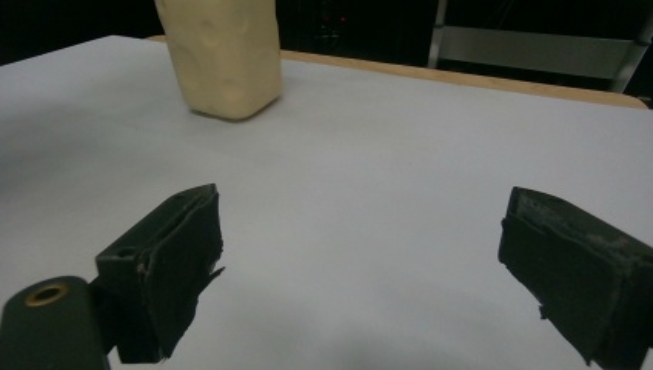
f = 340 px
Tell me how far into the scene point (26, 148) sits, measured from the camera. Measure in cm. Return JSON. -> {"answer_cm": 29.2}
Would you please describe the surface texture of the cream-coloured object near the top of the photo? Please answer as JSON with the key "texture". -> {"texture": "dimpled"}
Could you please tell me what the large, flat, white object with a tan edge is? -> A table
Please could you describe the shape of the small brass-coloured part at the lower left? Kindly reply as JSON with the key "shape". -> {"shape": "ring"}
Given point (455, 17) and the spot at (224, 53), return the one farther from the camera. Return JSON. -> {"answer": "point (455, 17)"}
